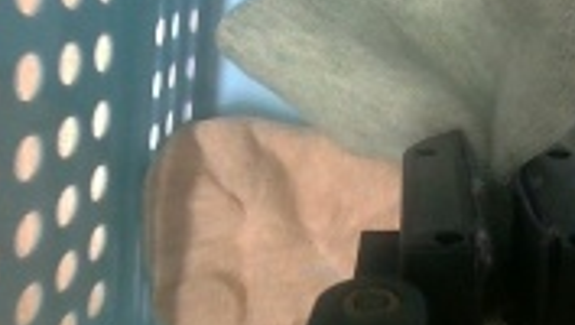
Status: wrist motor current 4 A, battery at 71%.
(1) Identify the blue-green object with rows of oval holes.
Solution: It is the side of a plastic basket.
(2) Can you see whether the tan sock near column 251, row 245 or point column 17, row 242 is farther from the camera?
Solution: the tan sock near column 251, row 245
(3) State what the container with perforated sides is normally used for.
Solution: It is normally used for holding or carrying items such as laundry.
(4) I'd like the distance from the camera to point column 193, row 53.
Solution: approximately 7.0 inches
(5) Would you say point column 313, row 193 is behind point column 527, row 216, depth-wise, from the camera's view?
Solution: yes
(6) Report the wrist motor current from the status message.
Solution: 4 A
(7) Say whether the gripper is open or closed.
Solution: The gripper is open, with a gap between its two black fingers.
